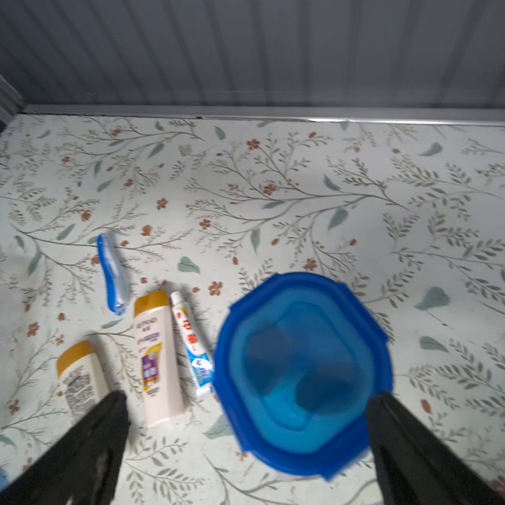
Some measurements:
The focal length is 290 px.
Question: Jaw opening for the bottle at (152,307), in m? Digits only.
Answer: 0.036

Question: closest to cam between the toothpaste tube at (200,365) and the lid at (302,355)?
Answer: lid

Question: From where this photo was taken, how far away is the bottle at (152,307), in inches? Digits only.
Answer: 12.1

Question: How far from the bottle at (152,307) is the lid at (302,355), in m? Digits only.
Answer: 0.211

